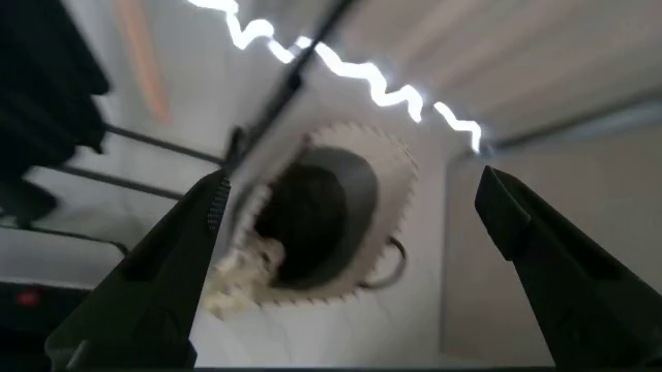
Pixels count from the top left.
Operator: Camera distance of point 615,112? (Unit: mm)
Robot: I'd say 1051 mm.
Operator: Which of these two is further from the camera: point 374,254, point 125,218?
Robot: Point 125,218, by depth.
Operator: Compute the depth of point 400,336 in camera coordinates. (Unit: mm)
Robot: Its depth is about 1215 mm.
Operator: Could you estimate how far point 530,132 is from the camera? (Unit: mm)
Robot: Roughly 1297 mm.
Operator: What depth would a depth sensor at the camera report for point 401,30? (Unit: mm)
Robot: Somewhere near 1077 mm.
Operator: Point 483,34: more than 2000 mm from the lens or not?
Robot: Nope
